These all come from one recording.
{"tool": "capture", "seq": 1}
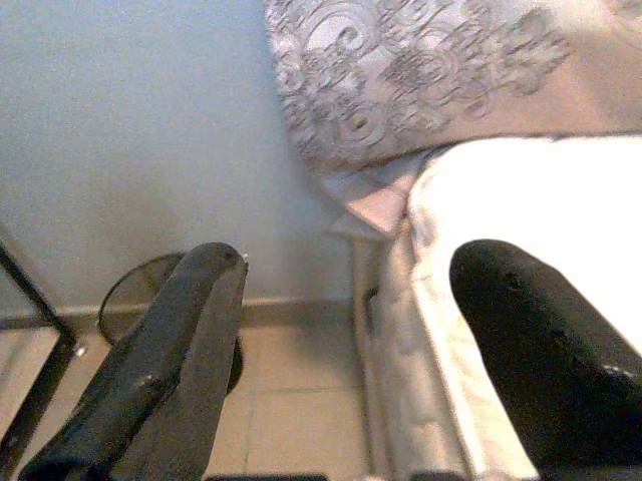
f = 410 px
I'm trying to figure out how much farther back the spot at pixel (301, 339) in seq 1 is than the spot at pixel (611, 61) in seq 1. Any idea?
57.7 centimeters
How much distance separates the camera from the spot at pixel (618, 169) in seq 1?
35.2 centimeters
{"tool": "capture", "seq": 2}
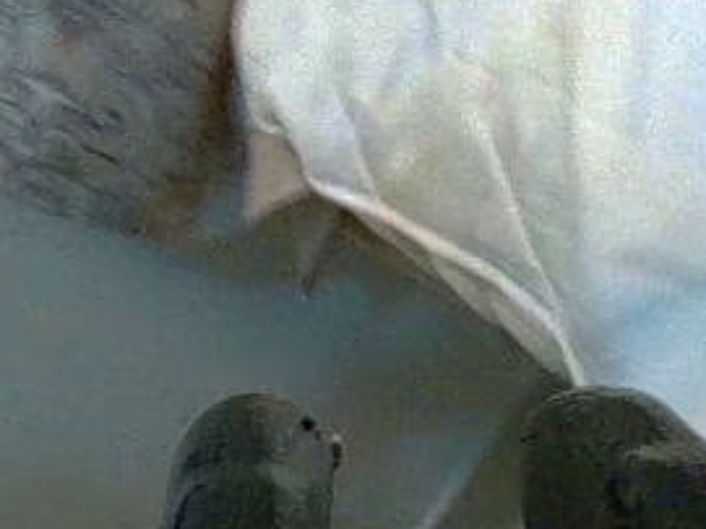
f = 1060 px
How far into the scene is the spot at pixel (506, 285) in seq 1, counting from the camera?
8.2 centimeters
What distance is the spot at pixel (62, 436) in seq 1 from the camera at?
5.2 centimeters
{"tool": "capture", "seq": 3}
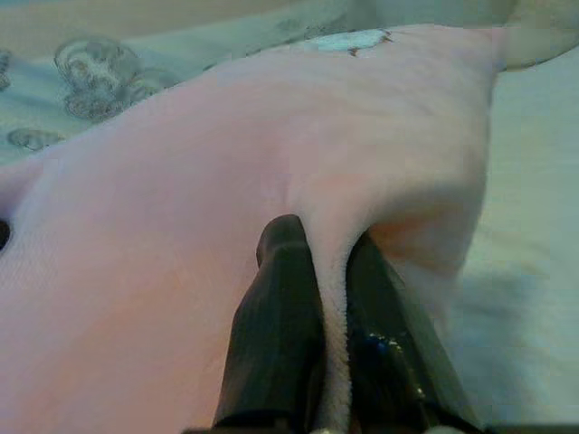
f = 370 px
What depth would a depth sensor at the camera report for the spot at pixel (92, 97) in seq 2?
66.0 centimeters
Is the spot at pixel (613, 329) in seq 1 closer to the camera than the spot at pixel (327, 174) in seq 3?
yep
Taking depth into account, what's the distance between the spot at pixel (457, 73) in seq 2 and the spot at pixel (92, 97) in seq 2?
33.1 centimeters
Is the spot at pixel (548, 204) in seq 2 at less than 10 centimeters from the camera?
nope
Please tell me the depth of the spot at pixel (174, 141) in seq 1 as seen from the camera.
68.6 centimeters
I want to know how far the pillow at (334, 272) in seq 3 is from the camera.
6.7 centimeters
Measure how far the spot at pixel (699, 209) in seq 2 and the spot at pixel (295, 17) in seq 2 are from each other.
33.4 centimeters
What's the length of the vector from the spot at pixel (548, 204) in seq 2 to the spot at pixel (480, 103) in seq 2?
6.4 centimeters
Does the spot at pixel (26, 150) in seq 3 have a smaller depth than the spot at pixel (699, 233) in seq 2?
nope
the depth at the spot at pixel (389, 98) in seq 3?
14.9 centimeters
